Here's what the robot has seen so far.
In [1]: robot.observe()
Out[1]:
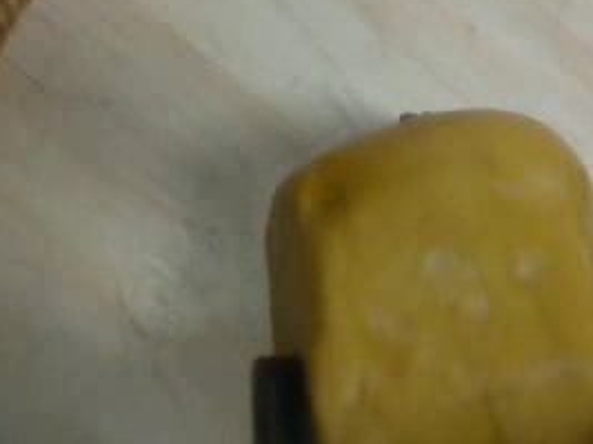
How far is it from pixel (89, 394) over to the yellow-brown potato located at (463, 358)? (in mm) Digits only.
85

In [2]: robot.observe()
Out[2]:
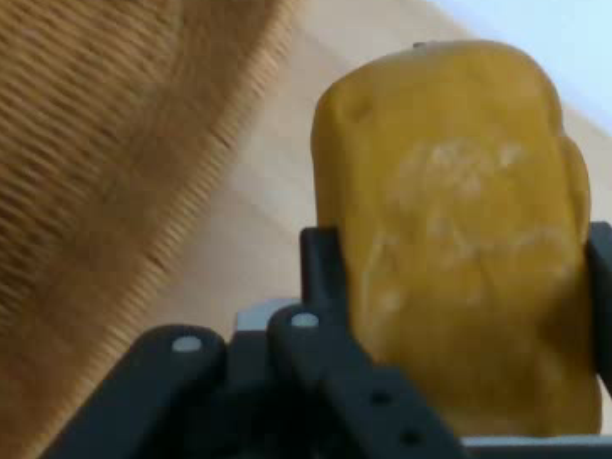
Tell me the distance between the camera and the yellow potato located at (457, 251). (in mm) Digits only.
175

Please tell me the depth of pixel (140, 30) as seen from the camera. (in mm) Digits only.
402

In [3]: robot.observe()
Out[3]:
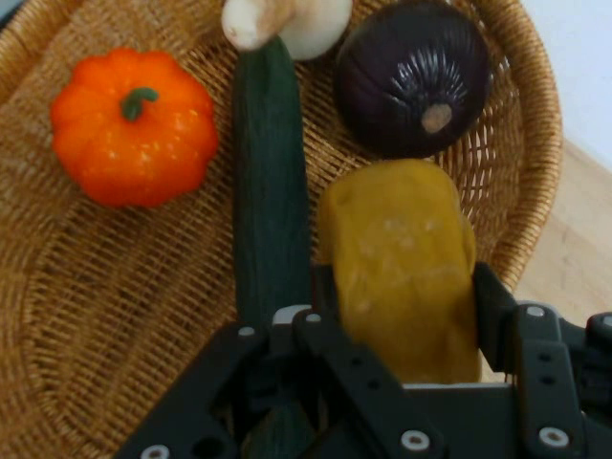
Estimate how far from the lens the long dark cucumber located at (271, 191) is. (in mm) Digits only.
274

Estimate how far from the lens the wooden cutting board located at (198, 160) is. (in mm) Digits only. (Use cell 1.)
248

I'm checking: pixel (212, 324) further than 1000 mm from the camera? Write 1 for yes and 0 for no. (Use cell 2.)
0

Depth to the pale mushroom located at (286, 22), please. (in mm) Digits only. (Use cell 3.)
303

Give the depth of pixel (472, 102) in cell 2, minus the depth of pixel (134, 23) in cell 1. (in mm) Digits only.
-68

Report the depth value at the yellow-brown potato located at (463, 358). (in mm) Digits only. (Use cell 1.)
176

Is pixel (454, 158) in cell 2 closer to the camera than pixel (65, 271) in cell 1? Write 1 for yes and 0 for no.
1

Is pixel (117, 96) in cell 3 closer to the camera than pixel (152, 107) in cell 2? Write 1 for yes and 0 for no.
1

